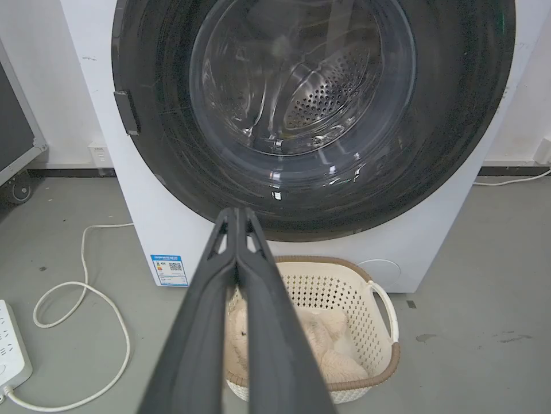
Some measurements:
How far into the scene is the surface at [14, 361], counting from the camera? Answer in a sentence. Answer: Along the camera's viewing axis, the surface at [14, 361] is 51.4 cm out.
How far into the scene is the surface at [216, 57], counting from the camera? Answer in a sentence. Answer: Along the camera's viewing axis, the surface at [216, 57] is 38.3 cm out.
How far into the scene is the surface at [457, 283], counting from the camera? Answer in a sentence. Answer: Along the camera's viewing axis, the surface at [457, 283] is 75.3 cm out.
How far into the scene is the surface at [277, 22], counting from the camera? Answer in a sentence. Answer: Along the camera's viewing axis, the surface at [277, 22] is 36.5 cm out.
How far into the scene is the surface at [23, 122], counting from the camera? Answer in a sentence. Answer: Along the camera's viewing axis, the surface at [23, 122] is 91.8 cm out.
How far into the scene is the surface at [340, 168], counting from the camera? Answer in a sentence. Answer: Along the camera's viewing axis, the surface at [340, 168] is 48.0 cm out.
